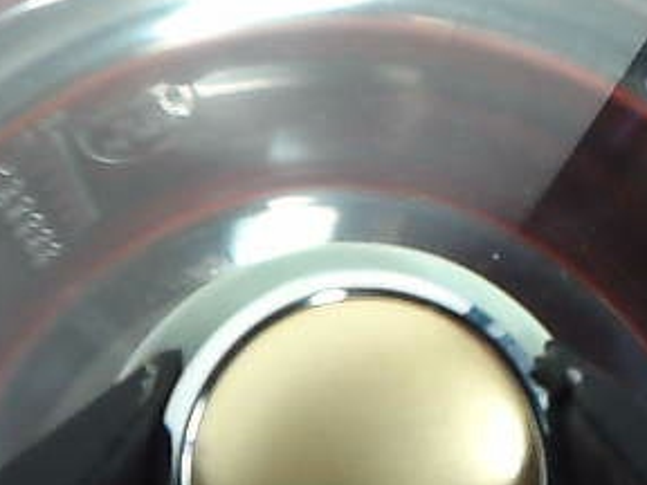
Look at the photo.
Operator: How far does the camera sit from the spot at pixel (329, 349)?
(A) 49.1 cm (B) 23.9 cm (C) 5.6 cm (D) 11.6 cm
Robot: D
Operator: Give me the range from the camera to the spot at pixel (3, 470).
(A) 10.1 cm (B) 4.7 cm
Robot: A
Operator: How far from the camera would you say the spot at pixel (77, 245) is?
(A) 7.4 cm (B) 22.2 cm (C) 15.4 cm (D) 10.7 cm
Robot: B
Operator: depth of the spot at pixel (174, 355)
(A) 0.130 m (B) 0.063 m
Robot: A
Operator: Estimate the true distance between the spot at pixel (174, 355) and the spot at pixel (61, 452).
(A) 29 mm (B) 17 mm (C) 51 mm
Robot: A
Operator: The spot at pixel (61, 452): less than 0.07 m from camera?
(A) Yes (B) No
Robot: B
